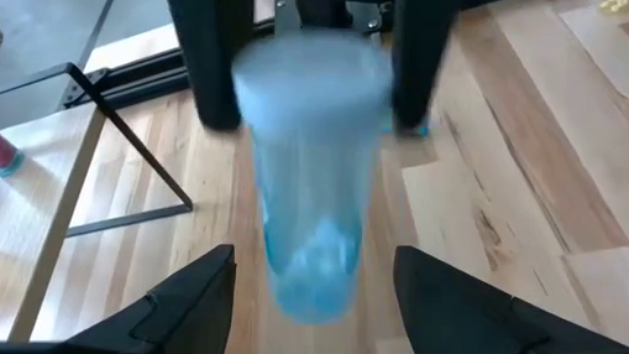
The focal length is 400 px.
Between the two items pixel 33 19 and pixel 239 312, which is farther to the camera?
pixel 33 19

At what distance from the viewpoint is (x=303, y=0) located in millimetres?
453

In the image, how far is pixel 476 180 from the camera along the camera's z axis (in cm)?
33.4

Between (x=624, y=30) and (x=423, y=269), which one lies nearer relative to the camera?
(x=423, y=269)

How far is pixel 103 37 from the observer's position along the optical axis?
265.1 centimetres

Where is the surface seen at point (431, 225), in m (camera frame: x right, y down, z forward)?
(0.091, 0.039, 0.320)

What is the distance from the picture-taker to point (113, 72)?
1.832 ft

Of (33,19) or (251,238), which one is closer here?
(251,238)

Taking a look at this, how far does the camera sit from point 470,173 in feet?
1.11

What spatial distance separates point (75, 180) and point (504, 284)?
295 mm

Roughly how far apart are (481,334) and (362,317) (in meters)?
0.23

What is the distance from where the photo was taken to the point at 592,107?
34.8cm

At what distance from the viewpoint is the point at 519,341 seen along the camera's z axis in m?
0.06

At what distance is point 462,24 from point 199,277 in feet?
1.50

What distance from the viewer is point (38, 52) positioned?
9.273 feet

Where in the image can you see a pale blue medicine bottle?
(309, 204)

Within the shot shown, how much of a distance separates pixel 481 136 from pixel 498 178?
0.05 metres

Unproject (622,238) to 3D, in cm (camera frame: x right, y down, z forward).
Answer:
(20.6, 4.1, 28.0)
